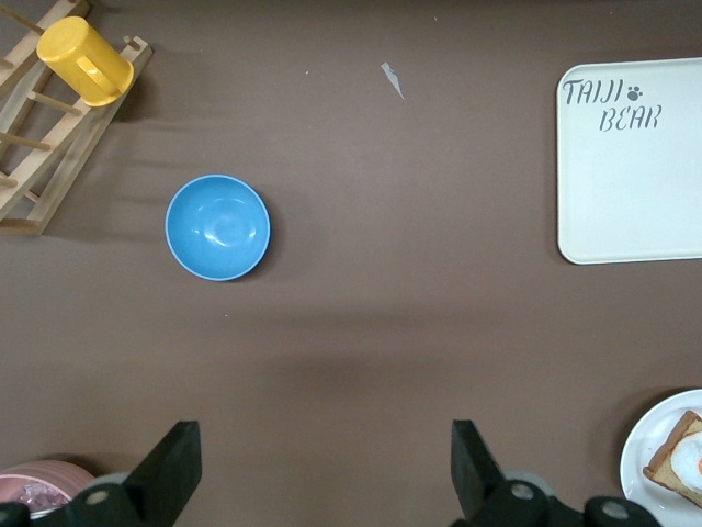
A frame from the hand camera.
In camera coordinates, pixel 247,397 has a depth of 616 millimetres.
The camera sees pixel 95,445 at a depth of 627 millimetres.
Looking through the camera, pixel 91,134 is about 567 millimetres away.
The distance between the camera and pixel 193,373 comes out to 614 millimetres.
Seen from the camera, pixel 61,290 lies at a depth of 606 millimetres.
